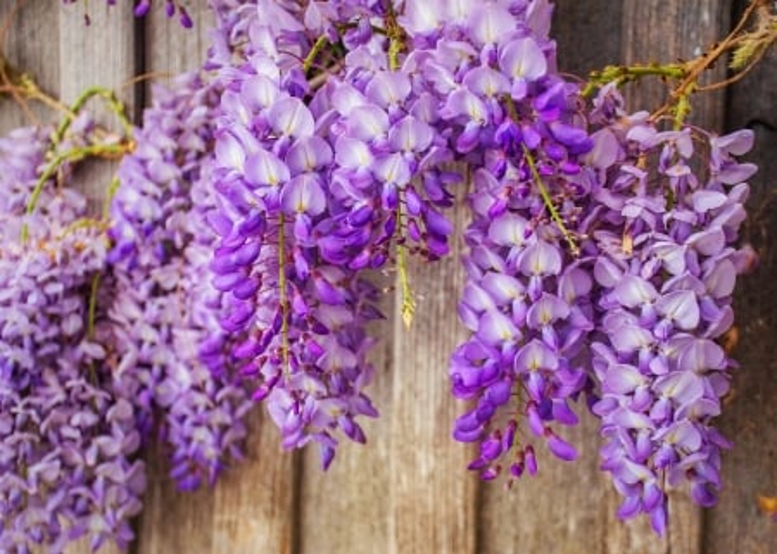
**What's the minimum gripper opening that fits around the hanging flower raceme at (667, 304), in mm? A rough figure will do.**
65mm.

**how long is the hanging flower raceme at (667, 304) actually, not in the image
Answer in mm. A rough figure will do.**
199mm.

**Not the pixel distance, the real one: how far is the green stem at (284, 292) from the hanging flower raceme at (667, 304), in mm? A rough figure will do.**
190mm.

